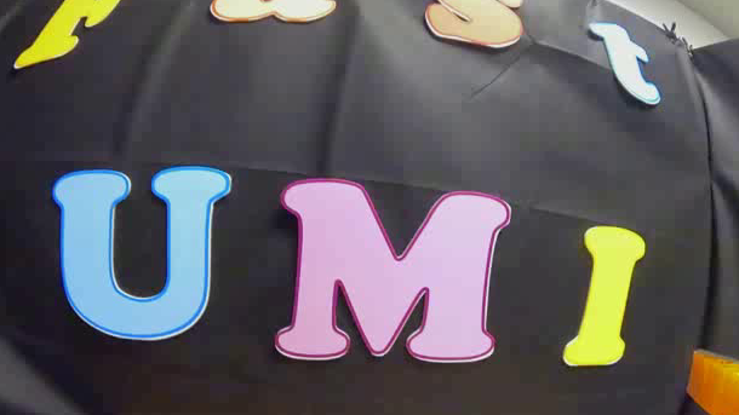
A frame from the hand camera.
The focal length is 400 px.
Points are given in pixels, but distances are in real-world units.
Give an estimate of the distance between the spot at (x=179, y=88) and the spot at (x=436, y=345).
713 mm
Which is farther out, the spot at (x=210, y=229) or the spot at (x=653, y=50)?
the spot at (x=653, y=50)
Depth reading at the spot at (x=179, y=88)?
663 mm
Calculate the distance from the spot at (x=210, y=229) to the spot at (x=557, y=125).
667 mm
How much distance separates the camera from the spot at (x=269, y=234)?
612 mm
For this image, determine the depth of the spot at (x=557, y=125).
683 mm
Distance of the spot at (x=660, y=267) from camera < 1000 mm? Reply YES or NO.
YES
